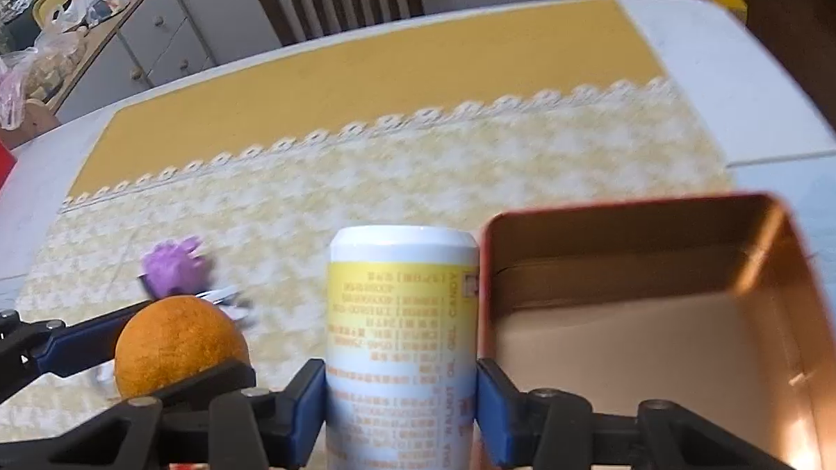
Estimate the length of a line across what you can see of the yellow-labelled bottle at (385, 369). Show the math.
Actual size ≈ 3.5 cm
Edge pixels: (325, 368), (476, 371)
Size in pixels = √((476 - 325)² + (371 - 368)²) = 151 px
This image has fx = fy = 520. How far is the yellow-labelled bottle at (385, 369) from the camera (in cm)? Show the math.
Depth = focal length × actual size / size in pixels = 520 × 3.5 / 151 = 12.1 cm
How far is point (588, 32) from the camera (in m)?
0.469
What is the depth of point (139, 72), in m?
0.972
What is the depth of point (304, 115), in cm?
49.9
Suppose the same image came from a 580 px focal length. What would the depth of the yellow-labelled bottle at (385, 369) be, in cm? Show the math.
Depth = focal length × actual size / size in pixels = 580 × 3.5 / 151 = 13.4 cm
